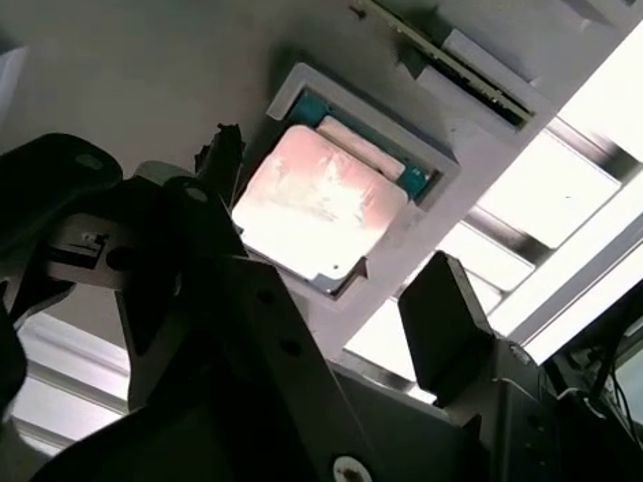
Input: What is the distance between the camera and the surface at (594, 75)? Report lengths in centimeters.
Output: 16.6
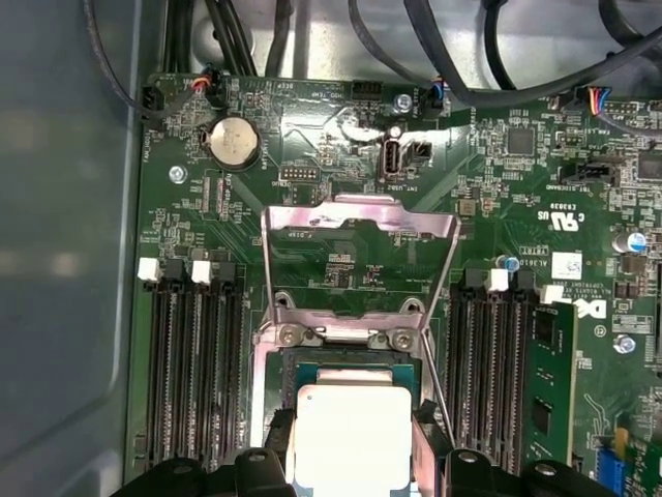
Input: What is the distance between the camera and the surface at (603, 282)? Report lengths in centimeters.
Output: 17.6
